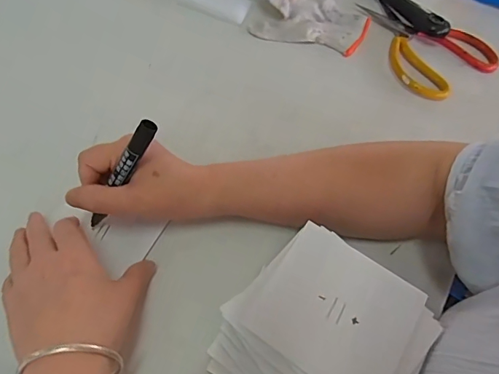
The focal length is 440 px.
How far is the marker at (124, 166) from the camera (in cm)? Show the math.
Opposite edges: (152, 121), (91, 226)
Physical span parallel to the image plane ~ 9.8 cm
Span in pixels = sqrt((152 - 91)**2 + (226 - 121)**2) = 121 px
Depth = focal length * physical span / span in pixels = 440 * 9.8 / 121 = 35.6 cm
